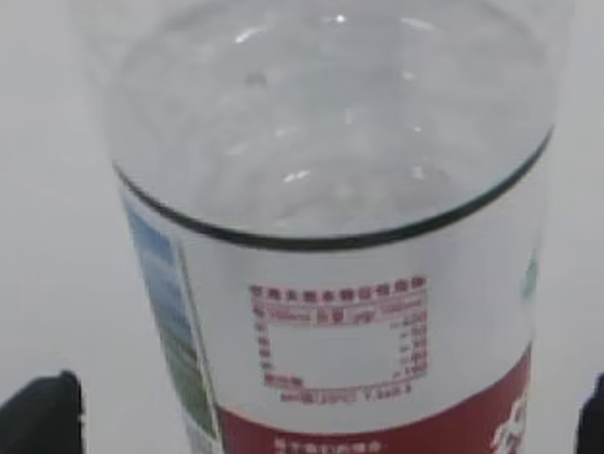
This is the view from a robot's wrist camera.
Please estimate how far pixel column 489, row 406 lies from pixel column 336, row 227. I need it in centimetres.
~4.7cm.
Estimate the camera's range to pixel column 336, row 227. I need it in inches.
~4.5in.
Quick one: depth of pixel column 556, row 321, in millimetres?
~261mm.
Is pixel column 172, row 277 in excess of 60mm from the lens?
Yes.
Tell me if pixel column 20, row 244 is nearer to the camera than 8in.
No.
